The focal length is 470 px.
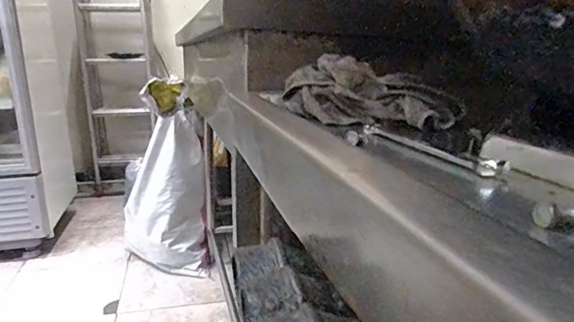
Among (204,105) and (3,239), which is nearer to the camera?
(204,105)

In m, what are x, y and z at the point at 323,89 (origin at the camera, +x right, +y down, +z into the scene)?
(0.033, -0.064, 0.420)

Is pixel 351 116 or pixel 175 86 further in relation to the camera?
pixel 175 86

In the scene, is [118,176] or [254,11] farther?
[118,176]

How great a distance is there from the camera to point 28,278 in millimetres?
1833

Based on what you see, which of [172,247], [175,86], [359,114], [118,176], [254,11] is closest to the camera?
[359,114]

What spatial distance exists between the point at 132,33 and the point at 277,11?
239.4cm

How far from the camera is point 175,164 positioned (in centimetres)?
174.0

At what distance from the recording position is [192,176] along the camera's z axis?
5.766ft

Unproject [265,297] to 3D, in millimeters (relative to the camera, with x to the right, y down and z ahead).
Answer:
(-9, 60, 203)

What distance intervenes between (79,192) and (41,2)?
3.465ft

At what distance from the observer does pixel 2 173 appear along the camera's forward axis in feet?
6.034

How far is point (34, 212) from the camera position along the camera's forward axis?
6.221 ft

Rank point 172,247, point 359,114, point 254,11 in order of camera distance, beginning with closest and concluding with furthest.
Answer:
point 359,114, point 254,11, point 172,247

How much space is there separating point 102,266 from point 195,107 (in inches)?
31.87

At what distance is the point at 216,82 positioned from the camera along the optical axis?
1588 mm

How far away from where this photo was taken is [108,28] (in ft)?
8.662

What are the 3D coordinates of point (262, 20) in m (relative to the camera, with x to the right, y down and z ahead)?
(-0.029, -0.163, 0.540)

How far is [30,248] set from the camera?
6.438ft

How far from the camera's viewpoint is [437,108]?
0.393m

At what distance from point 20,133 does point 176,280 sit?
905mm

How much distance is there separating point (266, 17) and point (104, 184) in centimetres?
250.7

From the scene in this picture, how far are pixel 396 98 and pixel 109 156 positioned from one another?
2.594 meters
